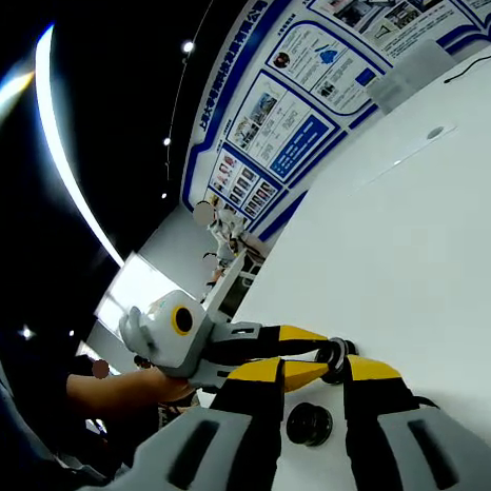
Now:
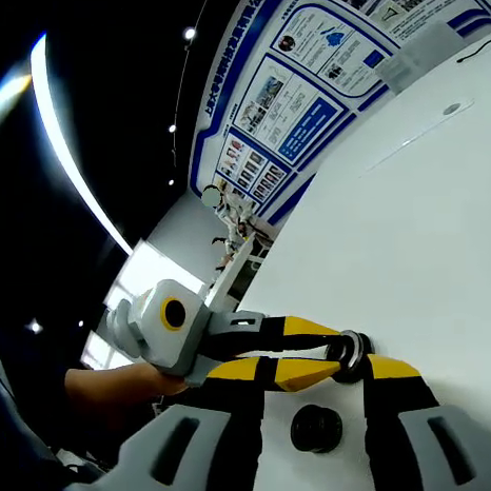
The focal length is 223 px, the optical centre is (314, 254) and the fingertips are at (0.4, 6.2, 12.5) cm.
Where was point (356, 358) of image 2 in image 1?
[342, 361]
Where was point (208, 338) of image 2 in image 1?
[210, 345]
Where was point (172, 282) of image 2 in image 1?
[180, 292]
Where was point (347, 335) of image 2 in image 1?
[334, 341]
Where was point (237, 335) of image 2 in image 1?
[238, 342]
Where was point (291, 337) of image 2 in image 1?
[285, 342]
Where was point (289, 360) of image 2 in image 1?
[289, 363]
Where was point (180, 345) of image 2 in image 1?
[187, 349]
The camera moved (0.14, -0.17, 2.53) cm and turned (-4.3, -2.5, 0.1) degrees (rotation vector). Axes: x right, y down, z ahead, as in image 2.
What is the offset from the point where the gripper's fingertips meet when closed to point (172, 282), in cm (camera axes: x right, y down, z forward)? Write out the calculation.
Match in image 1: (180, 292)
Lens distortion: large, but it mostly cancels out here
Without the rotation = (180, 292) rotated by (4.3, 2.5, -0.1) degrees = (194, 274)
Disparity in x = 194 - 172 = 22 px
Pixels from centre = 194 - 314 = -120 px
Depth = (focal length × move right - pixels from centre × move ahead) / disparity = (223 × 0.14 - (-120) × 2.53) / 22 = (31.22 - (-303.6)) / 22 = 334.82 / 22 = 15.2 cm
Right of the camera ≈ -11.4 cm
Down from the camera ≈ 2.3 cm
Offset = (right, down, depth) - fingertips = (-11.4, 2.3, 15.2) - (0.4, 6.2, 12.5) = (-11.8, -3.9, 2.7) cm
Between the fingers? no
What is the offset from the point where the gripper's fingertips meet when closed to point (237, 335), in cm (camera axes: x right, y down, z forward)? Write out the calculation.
Match in image 1: (238, 342)
Lens distortion: too large to triangulate
Estimated depth ≈ 18.2 cm
Right of the camera ≈ -6.9 cm
Down from the camera ≈ 7.3 cm
Offset = (right, down, depth) - fingertips = (-6.9, 7.3, 18.2) - (0.4, 6.2, 12.5) = (-7.3, 1.1, 5.7) cm
Between the fingers? no
